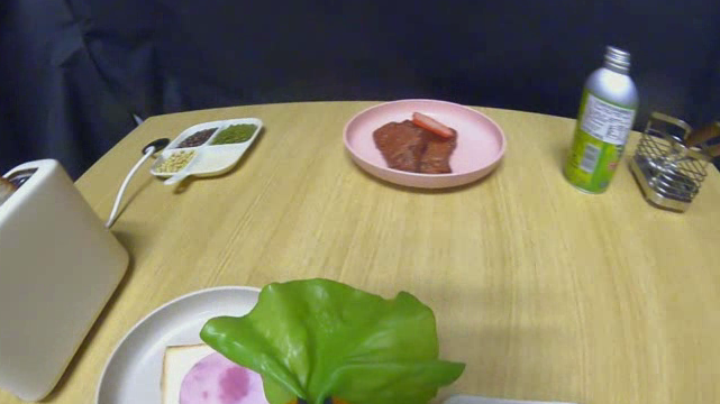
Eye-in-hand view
Question: Out of point (124, 293) and point (83, 118), which is closer in?
Answer: Point (124, 293) is the nearer one.

Question: what depth is point (412, 329) at
Answer: Approximately 0.156 meters.

Question: What is the Euclidean distance between point (255, 259) and point (83, 118)?
Answer: 0.878 meters or so.

Question: How far back from the lens is point (125, 402)?
Answer: Somewhere near 0.198 meters.

